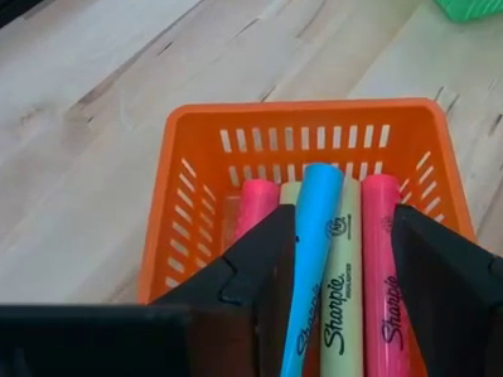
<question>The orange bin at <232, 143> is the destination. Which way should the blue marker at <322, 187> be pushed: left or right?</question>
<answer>left</answer>
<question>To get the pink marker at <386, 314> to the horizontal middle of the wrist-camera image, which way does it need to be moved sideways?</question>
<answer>left</answer>
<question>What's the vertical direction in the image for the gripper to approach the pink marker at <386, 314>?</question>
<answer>down</answer>
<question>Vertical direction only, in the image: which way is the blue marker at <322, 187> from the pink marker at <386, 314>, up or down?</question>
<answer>up</answer>
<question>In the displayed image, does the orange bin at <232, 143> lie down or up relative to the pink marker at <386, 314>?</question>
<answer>up</answer>
